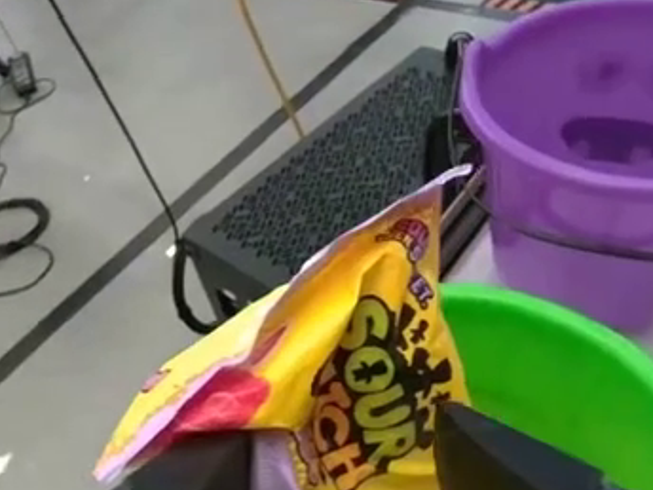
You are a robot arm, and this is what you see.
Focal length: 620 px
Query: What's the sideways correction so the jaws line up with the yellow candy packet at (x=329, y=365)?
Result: 0.3 cm left
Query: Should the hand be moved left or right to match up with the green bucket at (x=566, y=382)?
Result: right
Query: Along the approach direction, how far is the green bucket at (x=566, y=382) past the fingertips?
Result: approximately 10.8 cm
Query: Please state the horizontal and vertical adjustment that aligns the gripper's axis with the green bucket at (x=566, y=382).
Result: 9.2 cm right, then 3.7 cm down
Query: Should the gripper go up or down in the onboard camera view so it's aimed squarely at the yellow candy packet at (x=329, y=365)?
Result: up
